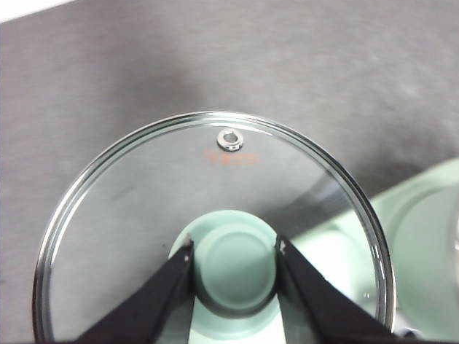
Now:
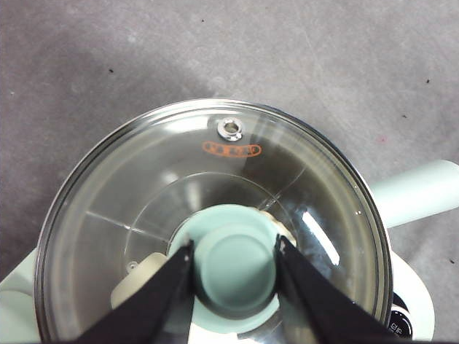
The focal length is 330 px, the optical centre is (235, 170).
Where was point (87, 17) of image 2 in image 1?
[381, 65]
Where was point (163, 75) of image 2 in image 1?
[426, 124]
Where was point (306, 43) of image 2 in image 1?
out of view
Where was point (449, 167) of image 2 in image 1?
out of view
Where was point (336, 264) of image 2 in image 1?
out of view
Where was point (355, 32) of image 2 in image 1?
out of view
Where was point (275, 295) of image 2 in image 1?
moved
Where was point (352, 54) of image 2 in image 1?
out of view
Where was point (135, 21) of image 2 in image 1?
[414, 79]
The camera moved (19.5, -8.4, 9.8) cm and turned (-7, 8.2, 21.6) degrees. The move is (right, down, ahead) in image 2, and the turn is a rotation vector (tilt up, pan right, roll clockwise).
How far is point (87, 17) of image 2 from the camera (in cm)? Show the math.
Match in image 1: (381, 65)
Lens distortion: small
Without the rotation = (381, 65) rotated by (7, -8.2, -21.6) degrees = (279, -14)
Parallax in x = 279 - 87 = 192 px
Pixels from centre = 279 - 235 = 44 px
Depth = (focal length * move right - pixels from centre * move ahead) / parallax = (330 * 19.5 - 44 * 9.8) / 192 = (6435 - 431.2) / 192 = 6003.8 / 192 = 31.3 cm
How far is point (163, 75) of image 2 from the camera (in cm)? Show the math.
Match in image 1: (426, 124)
Lens distortion: small
Without the rotation = (426, 124) rotated by (7, -8.2, -21.6) degrees = (338, 30)
Parallax in x = 338 - 163 = 175 px
Pixels from centre = 338 - 235 = 103 px
Depth = (focal length * move right - pixels from centre * move ahead) / parallax = (330 * 19.5 - 103 * 9.8) / 175 = (6435 - 1009.4) / 175 = 5425.6 / 175 = 31.0 cm
